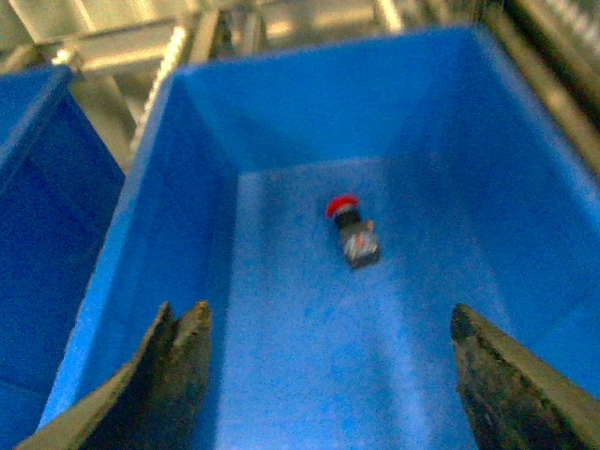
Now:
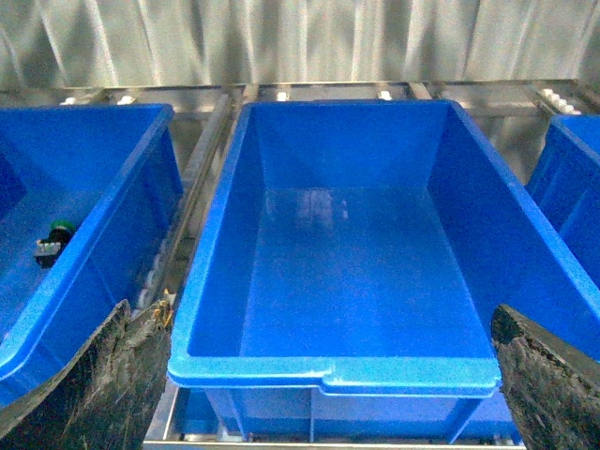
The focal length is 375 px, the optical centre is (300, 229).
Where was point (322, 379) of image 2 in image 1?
out of view
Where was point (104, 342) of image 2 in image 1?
on the gripper
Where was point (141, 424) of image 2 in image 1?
on the gripper
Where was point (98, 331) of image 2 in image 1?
on the gripper
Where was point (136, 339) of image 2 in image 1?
on the gripper
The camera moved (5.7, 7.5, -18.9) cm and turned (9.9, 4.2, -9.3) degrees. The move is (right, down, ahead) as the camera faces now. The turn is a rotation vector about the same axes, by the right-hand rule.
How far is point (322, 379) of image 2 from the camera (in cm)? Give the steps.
Same point in image 1: out of view, so can't triangulate
Estimated depth ~ 25.6 cm
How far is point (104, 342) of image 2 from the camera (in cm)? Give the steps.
Same point in image 1: it moves with the camera, so can't triangulate
Estimated depth ~ 7.9 cm
